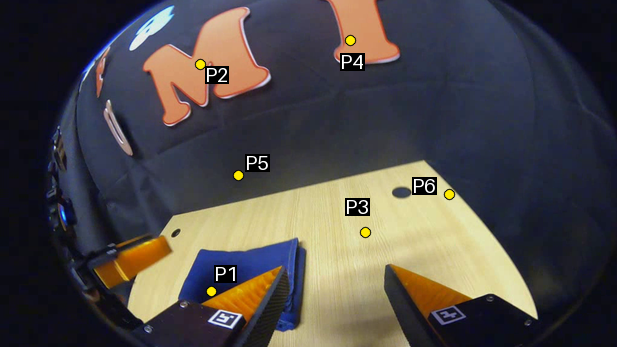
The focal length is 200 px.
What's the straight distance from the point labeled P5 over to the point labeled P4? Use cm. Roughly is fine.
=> 55 cm
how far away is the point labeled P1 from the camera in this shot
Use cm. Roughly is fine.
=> 32 cm
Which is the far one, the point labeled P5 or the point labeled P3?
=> the point labeled P5
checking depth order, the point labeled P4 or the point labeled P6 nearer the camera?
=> the point labeled P4
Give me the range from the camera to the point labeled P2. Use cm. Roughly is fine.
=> 37 cm
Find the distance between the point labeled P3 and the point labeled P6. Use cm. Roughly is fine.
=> 25 cm
